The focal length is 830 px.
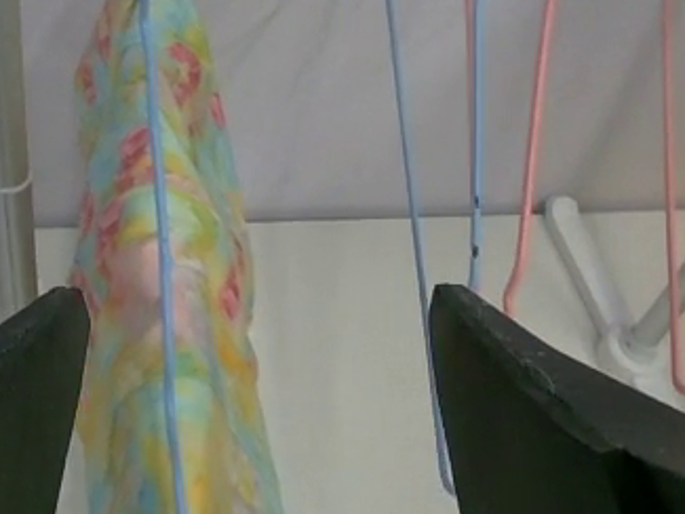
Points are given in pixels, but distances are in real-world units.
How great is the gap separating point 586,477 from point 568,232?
0.824 metres

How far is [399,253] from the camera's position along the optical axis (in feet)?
2.760

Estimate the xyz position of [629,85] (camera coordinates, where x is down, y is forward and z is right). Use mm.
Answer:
(-162, 785, 266)

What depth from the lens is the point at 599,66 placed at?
0.757m

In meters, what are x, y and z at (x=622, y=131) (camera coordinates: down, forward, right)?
(-0.126, 0.837, 0.276)

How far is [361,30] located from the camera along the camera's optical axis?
2.200 feet

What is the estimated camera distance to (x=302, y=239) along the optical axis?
831 millimetres

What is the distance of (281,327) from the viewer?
762mm

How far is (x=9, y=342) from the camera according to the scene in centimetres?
10.9

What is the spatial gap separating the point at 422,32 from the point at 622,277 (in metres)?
0.359

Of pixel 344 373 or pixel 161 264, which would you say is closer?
pixel 161 264

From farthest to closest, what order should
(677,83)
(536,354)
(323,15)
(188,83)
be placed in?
(677,83) → (323,15) → (188,83) → (536,354)

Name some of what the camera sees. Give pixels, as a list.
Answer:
- empty blue hanger (407, 159)
- skirt (222, 441)

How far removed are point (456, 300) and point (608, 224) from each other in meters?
0.830

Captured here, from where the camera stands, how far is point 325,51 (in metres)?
0.682

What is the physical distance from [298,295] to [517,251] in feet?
0.737

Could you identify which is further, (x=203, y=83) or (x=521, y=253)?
(x=521, y=253)

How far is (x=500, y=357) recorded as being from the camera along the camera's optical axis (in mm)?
111
